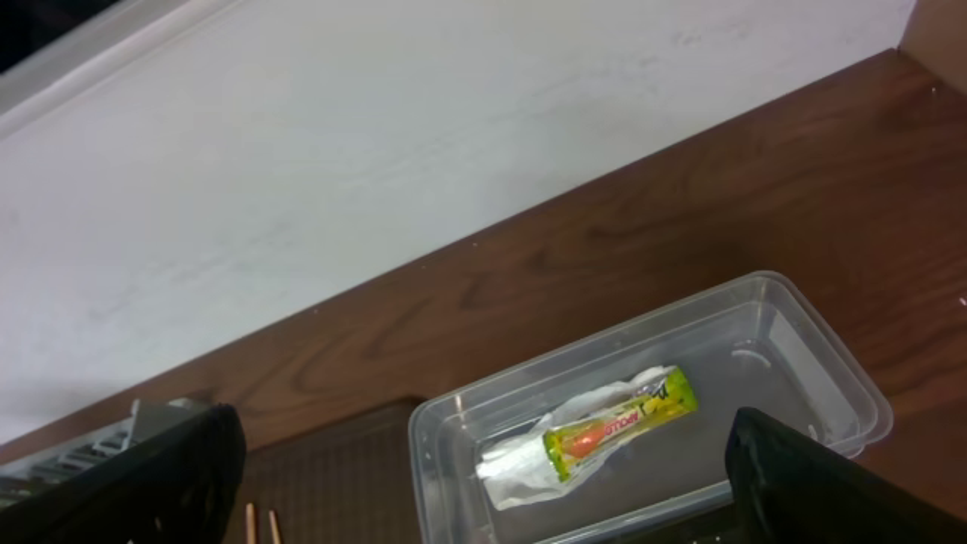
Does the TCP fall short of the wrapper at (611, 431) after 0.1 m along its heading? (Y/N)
Y

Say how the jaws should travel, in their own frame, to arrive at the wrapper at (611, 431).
Go 11.3 cm to the right, 23.2 cm down and 25.7 cm forward.

